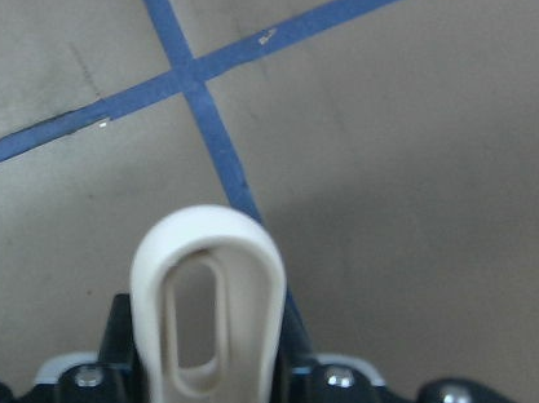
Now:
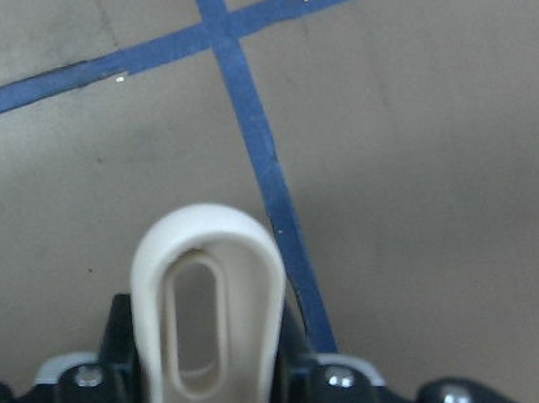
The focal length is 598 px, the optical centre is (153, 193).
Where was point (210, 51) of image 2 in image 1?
[180, 94]
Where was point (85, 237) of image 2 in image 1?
[82, 263]
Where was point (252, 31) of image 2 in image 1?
[217, 74]
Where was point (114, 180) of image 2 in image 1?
[104, 213]
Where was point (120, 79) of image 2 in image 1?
[103, 124]
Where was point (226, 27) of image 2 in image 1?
[194, 72]
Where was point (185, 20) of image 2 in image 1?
[157, 68]
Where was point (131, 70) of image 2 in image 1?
[112, 116]
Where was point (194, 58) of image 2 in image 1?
[167, 102]
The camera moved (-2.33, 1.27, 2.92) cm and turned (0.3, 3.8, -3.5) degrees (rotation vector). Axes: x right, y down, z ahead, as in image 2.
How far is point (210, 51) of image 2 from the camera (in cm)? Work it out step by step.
Same point in image 1: (180, 94)
Lens distortion: small
Without the rotation = (180, 94) rotated by (-0.3, -3.8, 3.5) degrees = (146, 98)
Shift in x = 146 - 210 = -64 px
Pixels from centre = 146 - 153 = -7 px
Depth = (focal length * move right - pixels from centre * move ahead) / shift = (598 * (-2.33) - (-7) * 2.92) / (-64) = (-1393.34 - (-20.44)) / (-64) = -1372.9 / (-64) = 21.5 cm
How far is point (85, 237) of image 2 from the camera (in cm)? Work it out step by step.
Same point in image 1: (82, 263)
Lens distortion: small
Without the rotation = (82, 263) rotated by (-0.3, -3.8, 3.5) degrees = (37, 261)
Shift in x = 37 - 85 = -48 px
Pixels from centre = 37 - 153 = -116 px
Depth = (focal length * move right - pixels from centre * move ahead) / shift = (598 * (-2.33) - (-116) * 2.92) / (-48) = (-1393.34 - (-338.72)) / (-48) = -1054.62 / (-48) = 22.0 cm
